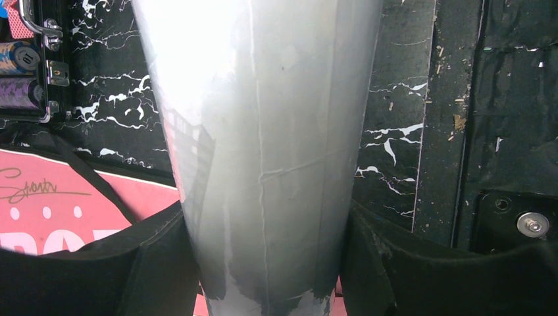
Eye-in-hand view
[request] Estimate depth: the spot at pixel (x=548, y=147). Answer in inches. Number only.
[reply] 8.5
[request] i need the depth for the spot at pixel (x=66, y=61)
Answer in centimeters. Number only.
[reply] 35.3
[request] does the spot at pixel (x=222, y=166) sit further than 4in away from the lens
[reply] No
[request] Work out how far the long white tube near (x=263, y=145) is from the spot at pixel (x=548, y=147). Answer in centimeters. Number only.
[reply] 26.0
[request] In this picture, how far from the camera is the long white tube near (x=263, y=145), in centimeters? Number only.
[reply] 6.6
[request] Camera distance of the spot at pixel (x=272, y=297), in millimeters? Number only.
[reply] 93
